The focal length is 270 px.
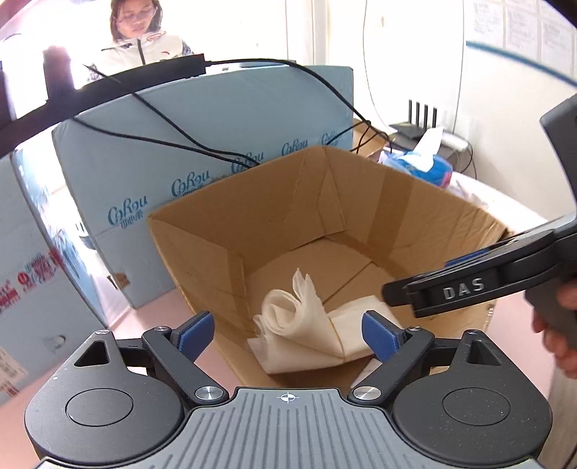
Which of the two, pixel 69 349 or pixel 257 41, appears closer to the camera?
pixel 69 349

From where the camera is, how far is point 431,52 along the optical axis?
3.864ft

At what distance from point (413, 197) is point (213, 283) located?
0.919 ft

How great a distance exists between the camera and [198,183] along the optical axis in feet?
1.08

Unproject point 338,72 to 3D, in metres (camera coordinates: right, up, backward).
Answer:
(0.083, 0.305, -0.388)

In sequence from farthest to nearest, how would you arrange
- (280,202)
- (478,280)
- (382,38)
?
(382,38) → (280,202) → (478,280)

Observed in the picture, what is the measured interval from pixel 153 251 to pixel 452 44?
184.3 centimetres

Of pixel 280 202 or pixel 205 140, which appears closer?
pixel 205 140

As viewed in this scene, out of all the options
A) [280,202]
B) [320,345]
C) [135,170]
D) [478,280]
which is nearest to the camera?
[478,280]

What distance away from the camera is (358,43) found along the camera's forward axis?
1.42 meters

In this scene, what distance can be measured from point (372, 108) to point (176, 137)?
1.77 m

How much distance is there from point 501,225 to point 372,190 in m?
0.20

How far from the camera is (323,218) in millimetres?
436

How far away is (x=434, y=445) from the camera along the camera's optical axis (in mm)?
35

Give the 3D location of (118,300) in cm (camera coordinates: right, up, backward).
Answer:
(-27.4, -8.3, -36.3)

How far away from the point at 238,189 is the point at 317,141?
177 millimetres

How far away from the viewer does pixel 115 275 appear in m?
0.30

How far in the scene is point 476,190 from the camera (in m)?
0.56

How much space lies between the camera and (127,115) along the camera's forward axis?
0.23 m

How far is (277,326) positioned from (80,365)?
17.3 cm

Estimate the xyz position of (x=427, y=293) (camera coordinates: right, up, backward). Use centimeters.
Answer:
(7.3, -2.4, -12.8)

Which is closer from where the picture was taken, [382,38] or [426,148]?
[426,148]

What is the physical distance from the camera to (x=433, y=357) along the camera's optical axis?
8.4cm
